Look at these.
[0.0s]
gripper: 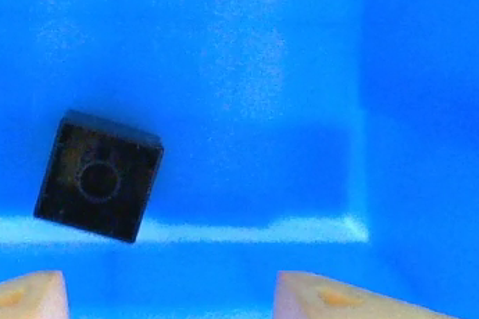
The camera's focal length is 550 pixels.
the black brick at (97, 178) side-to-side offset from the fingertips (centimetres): left 2.1
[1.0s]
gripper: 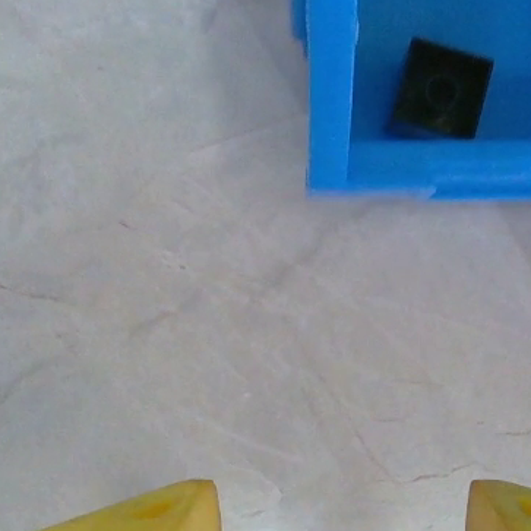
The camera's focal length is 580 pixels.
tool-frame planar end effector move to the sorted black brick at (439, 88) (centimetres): right 3.7, then up 4.8
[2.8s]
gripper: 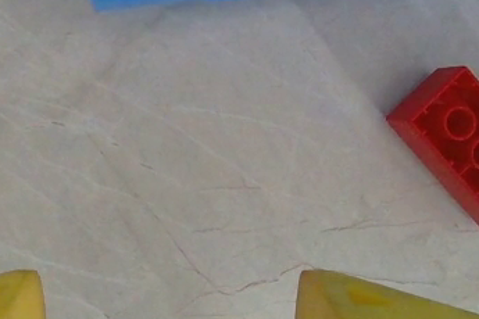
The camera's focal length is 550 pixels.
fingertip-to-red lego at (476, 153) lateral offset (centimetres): right 12.1
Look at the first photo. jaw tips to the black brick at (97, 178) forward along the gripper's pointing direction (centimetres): 6.9
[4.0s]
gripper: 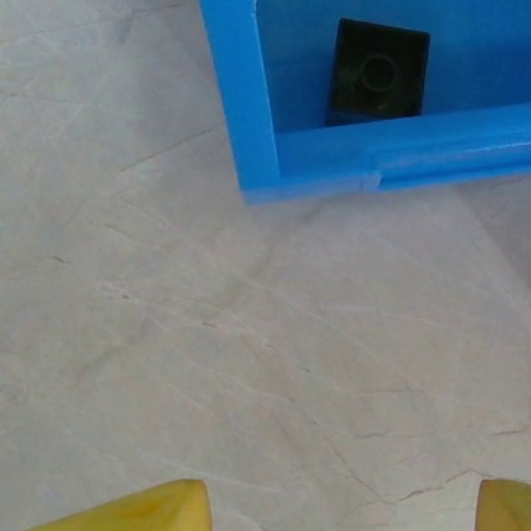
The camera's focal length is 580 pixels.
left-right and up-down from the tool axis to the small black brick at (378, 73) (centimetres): right 1.3, then up 5.4
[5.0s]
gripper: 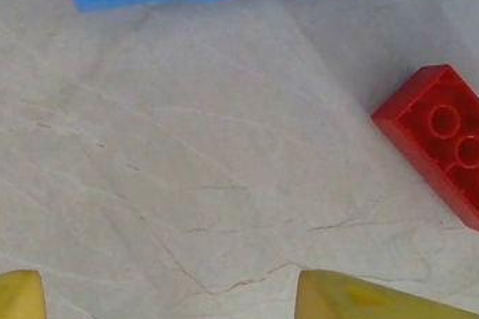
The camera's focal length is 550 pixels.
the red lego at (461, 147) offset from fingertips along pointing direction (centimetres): 11.3
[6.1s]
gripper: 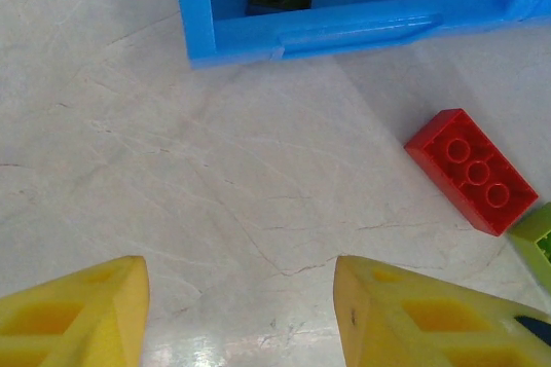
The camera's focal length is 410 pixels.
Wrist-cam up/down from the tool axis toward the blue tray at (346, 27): up
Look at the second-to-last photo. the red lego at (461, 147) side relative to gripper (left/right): right
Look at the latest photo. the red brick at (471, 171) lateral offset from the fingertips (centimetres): right 12.5
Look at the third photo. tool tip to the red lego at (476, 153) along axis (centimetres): 11.1
